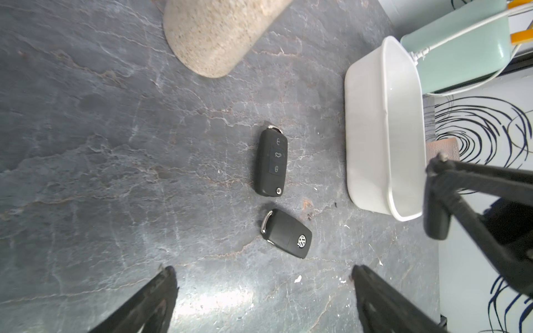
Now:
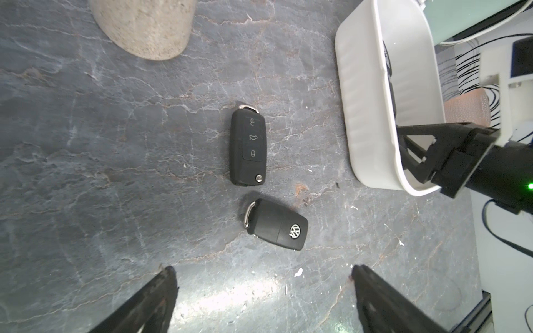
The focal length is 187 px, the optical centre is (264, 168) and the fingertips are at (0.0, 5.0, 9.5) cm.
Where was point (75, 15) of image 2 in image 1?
[149, 30]
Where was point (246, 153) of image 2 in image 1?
[271, 168]
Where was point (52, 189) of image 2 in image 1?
[112, 178]
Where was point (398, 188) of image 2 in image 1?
[386, 212]
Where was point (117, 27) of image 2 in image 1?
[189, 49]
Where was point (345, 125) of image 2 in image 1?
[346, 153]
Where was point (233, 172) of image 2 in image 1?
[258, 183]
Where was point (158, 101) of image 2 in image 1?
[204, 112]
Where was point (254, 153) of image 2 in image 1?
[277, 168]
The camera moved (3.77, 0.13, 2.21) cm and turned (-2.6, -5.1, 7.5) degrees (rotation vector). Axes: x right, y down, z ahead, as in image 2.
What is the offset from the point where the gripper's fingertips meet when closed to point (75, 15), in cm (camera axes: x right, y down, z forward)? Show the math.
Same point in image 1: (149, 30)
Lens distortion: small
Without the rotation = (149, 30) rotated by (2.6, 5.1, -7.5) degrees = (151, 39)
Shift in x = 151 - 75 = 76 px
Pixels from centre = 151 - 264 = -113 px
Depth = (focal length * move right - pixels from centre * move ahead) / shift = (187 * 3.77 - (-113) * 2.21) / 76 = (704.99 - (-249.73)) / 76 = 954.72 / 76 = 12.6 cm
Right of the camera ~ -12.8 cm
Down from the camera ~ -9.7 cm
From the fingertips = (right, down, depth) - fingertips = (-12.8, -9.7, 12.6) - (0.0, 5.0, 9.5) = (-12.8, -14.7, 3.1) cm
Between the fingers? no
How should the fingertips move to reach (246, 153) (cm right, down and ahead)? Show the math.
Same point in image 1: (271, 168)
Lens distortion: small
Without the rotation = (271, 168) rotated by (2.6, 5.1, -7.5) degrees = (287, 157)
Shift in x = 287 - 246 = 41 px
Pixels from centre = 287 - 264 = 23 px
Depth = (focal length * move right - pixels from centre * move ahead) / shift = (187 * 3.77 - 23 * 2.21) / 41 = (704.99 - 50.83) / 41 = 654.16 / 41 = 16.0 cm
Right of the camera = (x - centre x) * depth / focal length = (246 - 264) * 16.0 / 187 = -1.5 cm
Down from the camera = (y - centre y) * depth / focal length = (153 - 168) * 16.0 / 187 = -1.3 cm
From the fingertips = (right, down, depth) - fingertips = (-1.5, -1.3, 16.0) - (0.0, 5.0, 9.5) = (-1.5, -6.3, 6.5) cm
Between the fingers? no
